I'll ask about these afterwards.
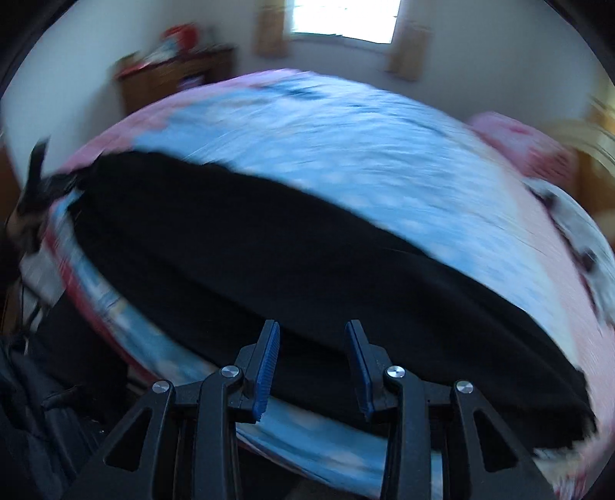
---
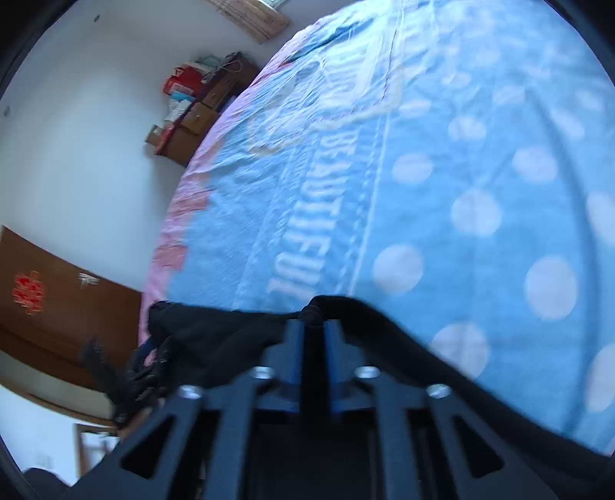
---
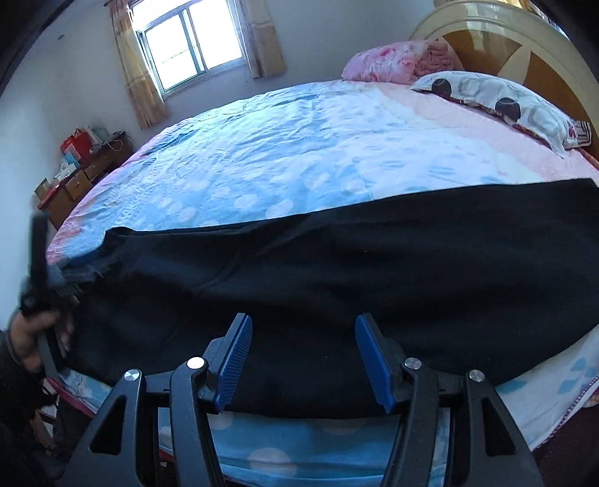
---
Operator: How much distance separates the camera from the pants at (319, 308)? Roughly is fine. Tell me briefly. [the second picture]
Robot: The camera is separated from the pants at (319, 308) by 129mm.
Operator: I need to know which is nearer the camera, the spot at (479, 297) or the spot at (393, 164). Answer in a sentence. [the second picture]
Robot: Looking at the spot at (479, 297) and the spot at (393, 164), the camera sits closer to the spot at (479, 297).
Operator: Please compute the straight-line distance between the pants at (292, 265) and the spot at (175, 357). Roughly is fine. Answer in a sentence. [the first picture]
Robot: The distance from the pants at (292, 265) to the spot at (175, 357) is 148mm.
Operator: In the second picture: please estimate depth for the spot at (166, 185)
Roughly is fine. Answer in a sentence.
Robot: The distance from the camera to the spot at (166, 185) is 1788mm.
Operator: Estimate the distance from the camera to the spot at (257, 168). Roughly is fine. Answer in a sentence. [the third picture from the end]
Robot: From where the picture was taken, the spot at (257, 168) is about 357mm away.
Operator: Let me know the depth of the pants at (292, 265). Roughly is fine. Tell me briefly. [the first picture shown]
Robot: The camera is separated from the pants at (292, 265) by 236mm.
